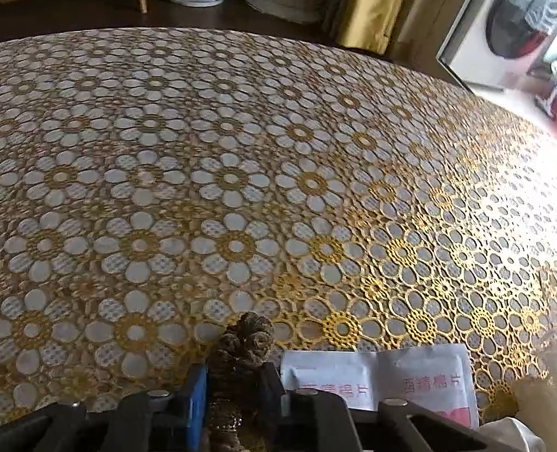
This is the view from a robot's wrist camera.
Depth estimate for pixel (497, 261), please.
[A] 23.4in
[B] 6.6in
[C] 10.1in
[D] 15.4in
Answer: C
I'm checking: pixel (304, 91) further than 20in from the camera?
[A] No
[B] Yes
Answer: A
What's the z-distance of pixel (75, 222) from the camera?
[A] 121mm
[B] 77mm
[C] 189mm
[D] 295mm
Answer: C
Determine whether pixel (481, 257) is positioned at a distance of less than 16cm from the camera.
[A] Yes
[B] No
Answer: B
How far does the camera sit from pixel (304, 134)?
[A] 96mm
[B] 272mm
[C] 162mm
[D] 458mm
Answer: B
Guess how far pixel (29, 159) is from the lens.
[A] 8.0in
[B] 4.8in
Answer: A
